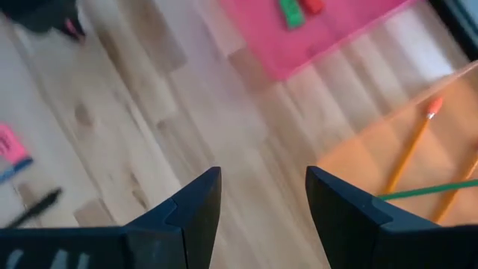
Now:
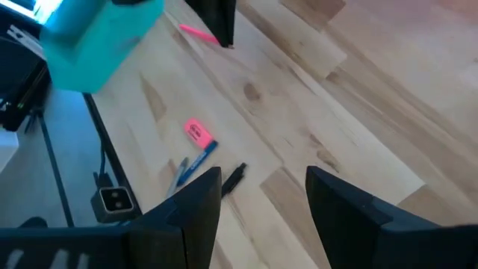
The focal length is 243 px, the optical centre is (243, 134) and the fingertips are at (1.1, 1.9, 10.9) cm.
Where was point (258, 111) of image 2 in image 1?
[86, 137]
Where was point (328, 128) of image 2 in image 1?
[147, 170]
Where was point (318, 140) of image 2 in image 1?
[136, 179]
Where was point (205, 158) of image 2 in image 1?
[13, 175]
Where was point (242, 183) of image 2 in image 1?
[54, 208]
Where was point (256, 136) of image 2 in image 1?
[79, 163]
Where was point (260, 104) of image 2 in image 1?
[90, 131]
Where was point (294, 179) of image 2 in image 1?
[108, 212]
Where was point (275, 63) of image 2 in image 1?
[113, 94]
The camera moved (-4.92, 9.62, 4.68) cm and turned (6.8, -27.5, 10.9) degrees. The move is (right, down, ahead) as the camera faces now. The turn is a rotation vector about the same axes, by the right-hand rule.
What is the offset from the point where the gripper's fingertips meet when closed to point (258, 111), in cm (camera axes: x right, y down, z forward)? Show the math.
Match in image 1: (86, 137)
Lens distortion: small
Corrected for the turn = (86, 137) rotated by (-6.8, 27.5, -10.9) degrees = (224, 179)
Disparity in y = 179 - 111 = 68 px
Pixels from centre = 179 - 134 = 45 px
Depth = (focal length * move down - pixels from centre * move ahead) / disparity = (243 * 9.62 - 45 * 4.68) / 68 = (2337.66 - 210.6) / 68 = 2127.06 / 68 = 31.3 cm
Right of the camera = (x - centre x) * depth / focal length = (258 - 243) * 31.3 / 243 = 1.9 cm
Down from the camera = (y - centre y) * depth / focal length = (111 - 134) * 31.3 / 243 = -3.0 cm
Offset = (right, down, depth) - fingertips = (1.9, -3.0, 31.3) - (1.1, 1.9, 10.9) = (0.8, -4.9, 20.4) cm
Between the fingers? no
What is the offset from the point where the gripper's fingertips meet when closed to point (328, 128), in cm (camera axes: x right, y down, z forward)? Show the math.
Match in image 1: (147, 170)
Lens distortion: small
Corrected for the turn = (147, 170) rotated by (-6.8, 27.5, -10.9) degrees = (278, 204)
Disparity in y = 204 - 128 = 76 px
Pixels from centre = 204 - 134 = 70 px
Depth = (focal length * move down - pixels from centre * move ahead) / disparity = (243 * 9.62 - 70 * 4.68) / 76 = (2337.66 - 327.6) / 76 = 2010.06 / 76 = 26.4 cm
Right of the camera ≈ 9.4 cm
Down from the camera ≈ -0.7 cm
Offset = (right, down, depth) - fingertips = (9.4, -0.7, 26.4) - (1.1, 1.9, 10.9) = (8.3, -2.6, 15.5) cm
Between the fingers? no
